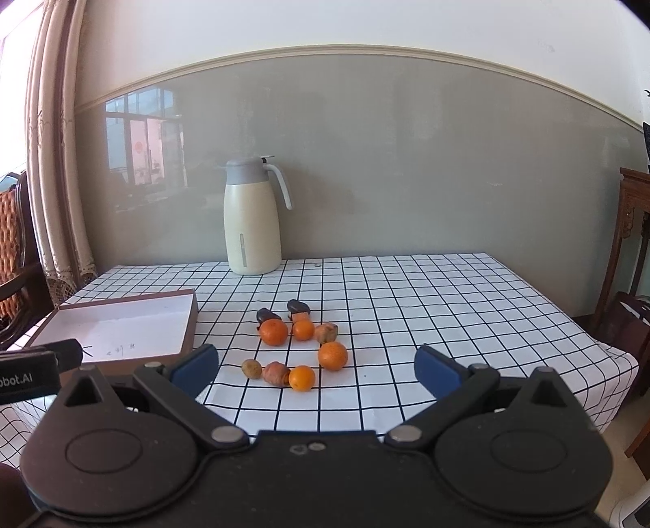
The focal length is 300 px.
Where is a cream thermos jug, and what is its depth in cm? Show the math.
Position in the image: (251, 221)
Edge pixels: (254, 157), (261, 274)
Apparent size = √((261 - 254)² + (274 - 157)²) = 117 px
Actual size ≈ 27.0 cm
Distance from the camera = focal length × actual size / apparent size = 300 × 27.0 / 117 = 69.2 cm
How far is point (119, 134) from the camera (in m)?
0.69
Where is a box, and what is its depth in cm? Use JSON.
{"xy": [122, 325], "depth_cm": 48.8}
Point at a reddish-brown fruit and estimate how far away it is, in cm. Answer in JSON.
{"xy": [276, 372], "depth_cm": 35.4}
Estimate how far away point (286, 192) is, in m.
0.65
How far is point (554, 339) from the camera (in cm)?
38.1
